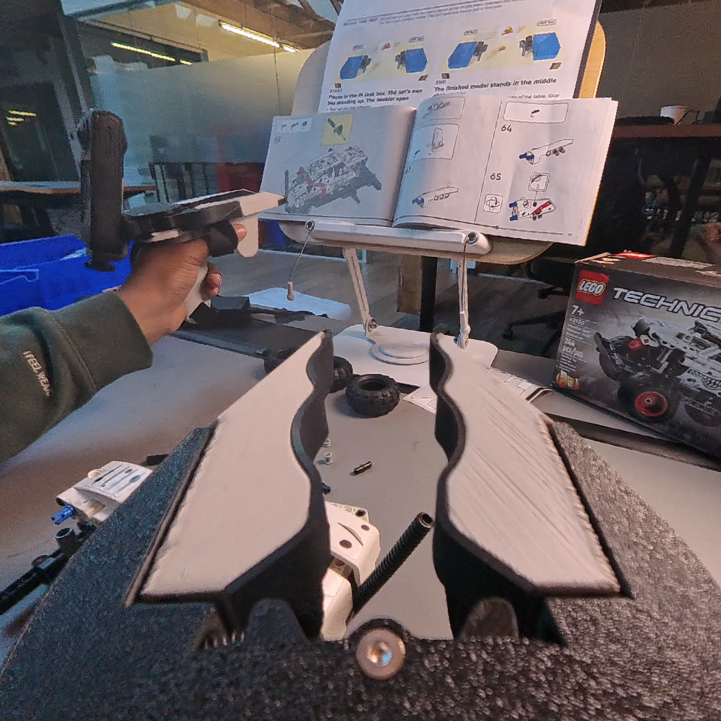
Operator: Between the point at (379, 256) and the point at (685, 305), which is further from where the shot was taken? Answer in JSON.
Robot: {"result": "point at (379, 256)"}
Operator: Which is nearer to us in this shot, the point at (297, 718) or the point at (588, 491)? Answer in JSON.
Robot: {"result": "point at (297, 718)"}
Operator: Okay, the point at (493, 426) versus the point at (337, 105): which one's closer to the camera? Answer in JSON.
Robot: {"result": "point at (493, 426)"}
